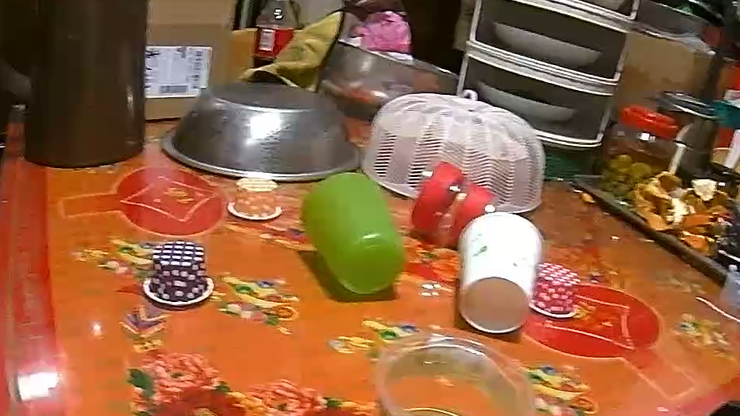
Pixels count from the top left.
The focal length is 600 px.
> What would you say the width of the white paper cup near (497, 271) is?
5.8 centimetres
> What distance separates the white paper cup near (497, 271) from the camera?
41.3 centimetres
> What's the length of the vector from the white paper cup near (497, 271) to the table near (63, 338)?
29.8 centimetres
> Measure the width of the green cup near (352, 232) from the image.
6.3 centimetres
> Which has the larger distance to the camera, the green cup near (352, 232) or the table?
the green cup
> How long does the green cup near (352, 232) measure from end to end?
10.0 centimetres
